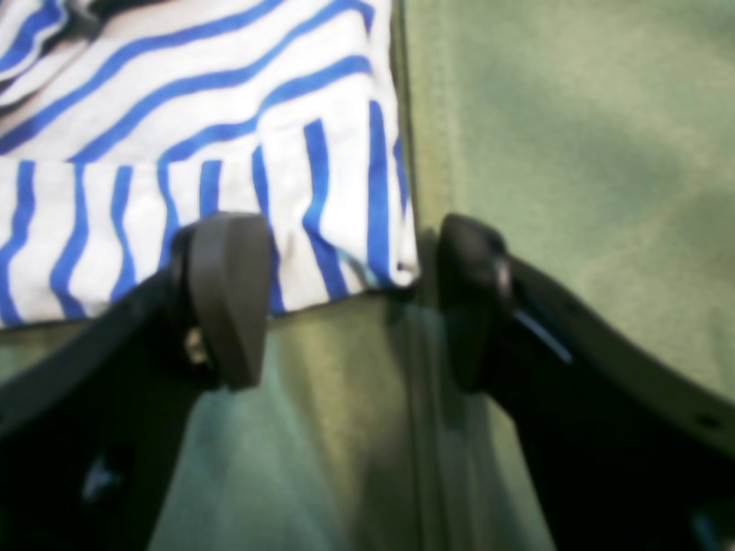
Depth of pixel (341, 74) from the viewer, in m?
about 0.119 metres
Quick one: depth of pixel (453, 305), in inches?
about 3.8 inches
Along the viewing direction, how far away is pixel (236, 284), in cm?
about 8.4 centimetres
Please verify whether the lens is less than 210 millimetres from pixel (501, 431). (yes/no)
yes
